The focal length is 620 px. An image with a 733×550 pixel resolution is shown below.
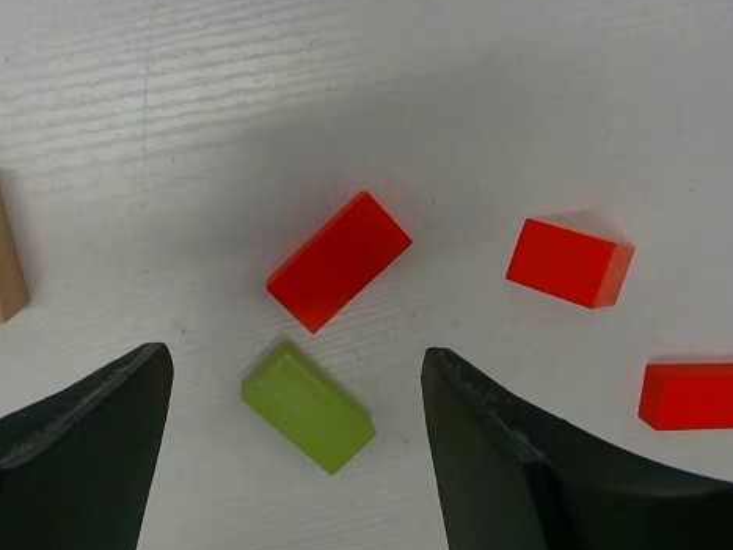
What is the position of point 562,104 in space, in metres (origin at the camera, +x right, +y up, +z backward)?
(0.071, 0.062, -0.231)

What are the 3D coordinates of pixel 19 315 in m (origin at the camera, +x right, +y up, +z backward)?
(-0.128, -0.015, -0.215)

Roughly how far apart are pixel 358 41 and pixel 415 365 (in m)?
0.123

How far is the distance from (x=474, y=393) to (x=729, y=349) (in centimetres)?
20.8

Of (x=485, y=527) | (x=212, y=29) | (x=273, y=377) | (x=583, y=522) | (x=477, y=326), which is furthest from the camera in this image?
(x=477, y=326)

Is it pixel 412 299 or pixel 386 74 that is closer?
pixel 386 74

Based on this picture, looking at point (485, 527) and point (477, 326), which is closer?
point (485, 527)

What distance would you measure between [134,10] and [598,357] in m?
0.220

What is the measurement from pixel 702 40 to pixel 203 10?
0.180m

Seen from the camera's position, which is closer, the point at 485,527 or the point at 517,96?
the point at 485,527

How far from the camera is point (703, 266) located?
0.257m

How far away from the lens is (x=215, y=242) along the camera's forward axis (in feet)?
0.726

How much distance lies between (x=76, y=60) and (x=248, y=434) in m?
0.151

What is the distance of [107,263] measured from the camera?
0.216 meters

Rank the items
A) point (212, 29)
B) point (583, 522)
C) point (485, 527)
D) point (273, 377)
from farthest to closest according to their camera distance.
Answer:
1. point (273, 377)
2. point (212, 29)
3. point (485, 527)
4. point (583, 522)

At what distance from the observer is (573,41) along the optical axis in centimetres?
22.6

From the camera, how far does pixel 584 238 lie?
0.748 ft

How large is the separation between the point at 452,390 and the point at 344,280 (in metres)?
0.107

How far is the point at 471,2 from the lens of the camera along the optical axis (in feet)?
0.712

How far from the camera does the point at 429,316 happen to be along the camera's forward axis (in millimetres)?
242

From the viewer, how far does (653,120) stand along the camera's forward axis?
23.9cm

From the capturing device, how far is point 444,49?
219 mm

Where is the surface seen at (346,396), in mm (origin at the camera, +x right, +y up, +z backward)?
(-8, -47, -238)
